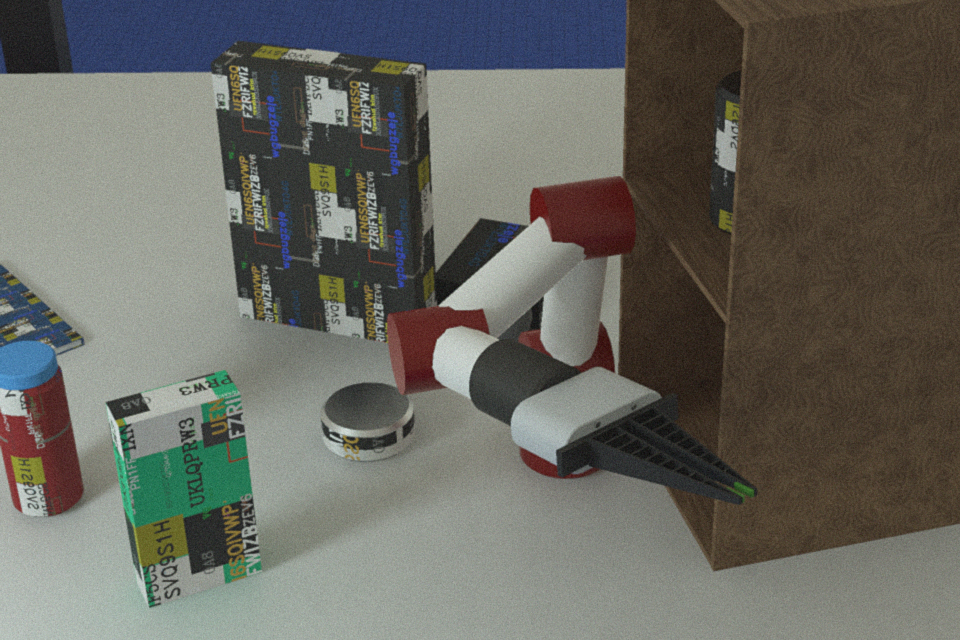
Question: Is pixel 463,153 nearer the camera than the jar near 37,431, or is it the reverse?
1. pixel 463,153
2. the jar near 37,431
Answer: 2. the jar near 37,431

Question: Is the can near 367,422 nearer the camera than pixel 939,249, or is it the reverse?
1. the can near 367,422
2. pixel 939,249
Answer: 2. pixel 939,249

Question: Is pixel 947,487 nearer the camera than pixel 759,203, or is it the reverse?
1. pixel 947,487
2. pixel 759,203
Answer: 2. pixel 759,203

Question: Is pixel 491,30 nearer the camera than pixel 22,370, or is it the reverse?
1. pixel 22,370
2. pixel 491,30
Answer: 1. pixel 22,370

